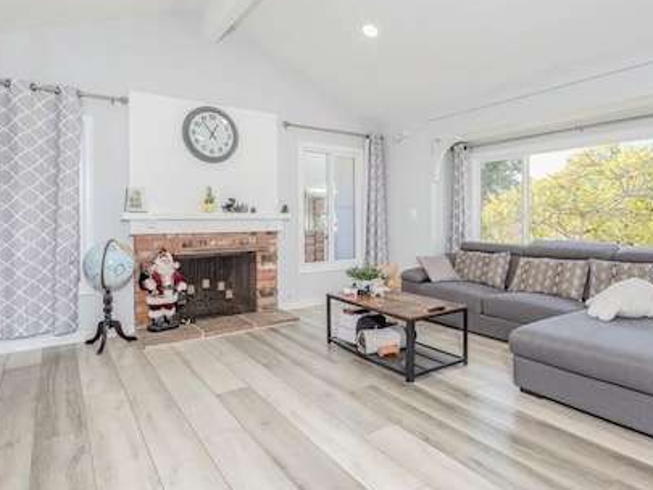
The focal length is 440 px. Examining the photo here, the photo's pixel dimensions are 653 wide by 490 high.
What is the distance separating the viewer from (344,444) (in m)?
2.27

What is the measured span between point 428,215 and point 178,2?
3622 millimetres

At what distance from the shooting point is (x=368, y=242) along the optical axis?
593cm

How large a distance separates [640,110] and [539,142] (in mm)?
1080

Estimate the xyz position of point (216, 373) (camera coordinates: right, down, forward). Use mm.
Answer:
(-789, 919, 3263)

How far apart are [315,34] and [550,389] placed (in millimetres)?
3795

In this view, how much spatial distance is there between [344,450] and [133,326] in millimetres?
2903

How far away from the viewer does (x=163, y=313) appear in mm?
4267

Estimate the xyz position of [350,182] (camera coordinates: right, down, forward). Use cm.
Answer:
(33, -85, 591)

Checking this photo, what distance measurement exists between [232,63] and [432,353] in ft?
12.2

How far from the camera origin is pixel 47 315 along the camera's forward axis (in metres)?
3.87

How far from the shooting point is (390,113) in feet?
18.6

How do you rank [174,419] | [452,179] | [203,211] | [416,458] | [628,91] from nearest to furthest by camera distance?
[416,458] → [174,419] → [628,91] → [203,211] → [452,179]

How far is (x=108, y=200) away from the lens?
423 cm

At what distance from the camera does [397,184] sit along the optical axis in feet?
19.4

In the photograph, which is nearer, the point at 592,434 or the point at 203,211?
the point at 592,434

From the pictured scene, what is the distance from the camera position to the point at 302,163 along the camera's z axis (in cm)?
542

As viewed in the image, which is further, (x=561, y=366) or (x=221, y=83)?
(x=221, y=83)

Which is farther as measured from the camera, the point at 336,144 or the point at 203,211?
the point at 336,144

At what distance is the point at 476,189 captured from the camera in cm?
564

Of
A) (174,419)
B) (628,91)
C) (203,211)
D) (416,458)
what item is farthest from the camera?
(203,211)

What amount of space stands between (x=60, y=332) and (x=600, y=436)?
13.4 ft

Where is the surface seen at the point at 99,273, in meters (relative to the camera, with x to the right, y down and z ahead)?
(-1.89, 0.23, 3.74)
